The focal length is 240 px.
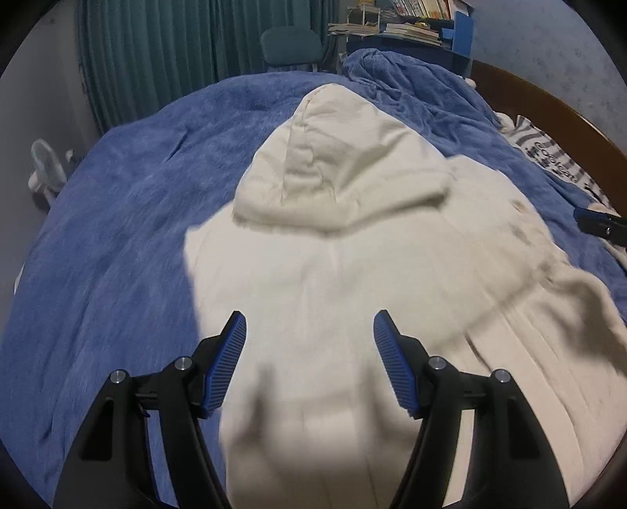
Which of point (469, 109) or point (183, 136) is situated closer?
point (183, 136)

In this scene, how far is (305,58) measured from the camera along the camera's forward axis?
3.220 ft

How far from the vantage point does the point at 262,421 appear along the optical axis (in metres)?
0.141

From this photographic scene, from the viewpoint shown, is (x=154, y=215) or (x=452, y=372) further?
(x=154, y=215)

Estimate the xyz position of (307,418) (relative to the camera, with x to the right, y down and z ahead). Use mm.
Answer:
(-3, 120, 149)

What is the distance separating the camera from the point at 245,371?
16.5 centimetres

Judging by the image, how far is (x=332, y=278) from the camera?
7.81 inches

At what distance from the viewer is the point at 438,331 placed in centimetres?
17.2

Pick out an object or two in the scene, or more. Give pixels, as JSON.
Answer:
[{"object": "teal curtain", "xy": [157, 51]}]

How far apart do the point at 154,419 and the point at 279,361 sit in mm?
135

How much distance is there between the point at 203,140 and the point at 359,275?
48.2 cm

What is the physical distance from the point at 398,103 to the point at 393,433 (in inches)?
31.82

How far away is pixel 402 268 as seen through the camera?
0.639ft

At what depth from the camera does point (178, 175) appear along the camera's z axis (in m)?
0.348

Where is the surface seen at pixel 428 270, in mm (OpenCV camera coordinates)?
(101, 12, 191)

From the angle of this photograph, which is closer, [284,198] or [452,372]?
[452,372]

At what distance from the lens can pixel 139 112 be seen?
4.577 feet

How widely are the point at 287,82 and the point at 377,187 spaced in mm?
602
